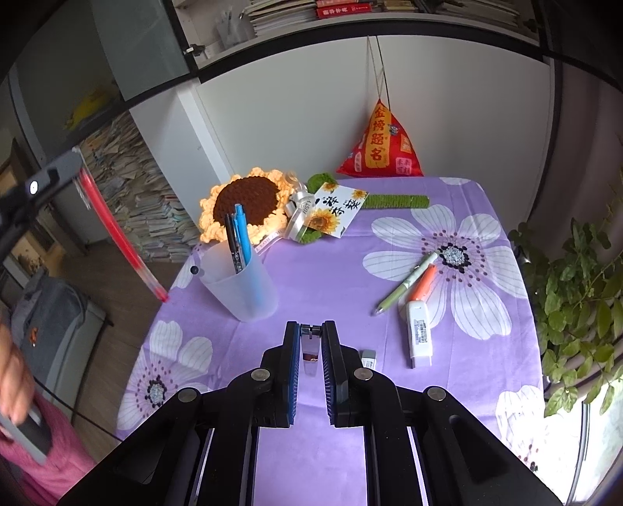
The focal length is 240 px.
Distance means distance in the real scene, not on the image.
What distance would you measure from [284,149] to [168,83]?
406mm

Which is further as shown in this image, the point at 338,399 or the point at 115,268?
the point at 115,268

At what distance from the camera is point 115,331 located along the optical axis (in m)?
1.094

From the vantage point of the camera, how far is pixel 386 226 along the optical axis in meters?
0.367

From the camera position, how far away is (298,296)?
1.074 feet

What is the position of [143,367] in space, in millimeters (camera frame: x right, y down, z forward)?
(-275, 168, 300)

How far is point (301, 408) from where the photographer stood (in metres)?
0.228

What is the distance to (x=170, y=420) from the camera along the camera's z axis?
0.169ft

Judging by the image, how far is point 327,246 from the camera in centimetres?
37.3

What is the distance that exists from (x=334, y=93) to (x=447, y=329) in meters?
0.588

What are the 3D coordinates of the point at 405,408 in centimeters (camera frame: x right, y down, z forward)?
(3.2, 4.7, 6.5)

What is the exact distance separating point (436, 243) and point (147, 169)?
1.086 meters

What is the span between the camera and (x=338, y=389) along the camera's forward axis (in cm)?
7.3

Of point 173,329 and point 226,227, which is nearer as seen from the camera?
point 226,227

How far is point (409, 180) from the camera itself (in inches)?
17.00

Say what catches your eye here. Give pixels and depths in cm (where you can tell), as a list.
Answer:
- worktop [331,280]: 33.0 cm
- small metal clip [310,342]: 12.2 cm
- red pen [117,229]

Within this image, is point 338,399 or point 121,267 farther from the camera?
point 121,267

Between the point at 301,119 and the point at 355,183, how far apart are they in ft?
0.938
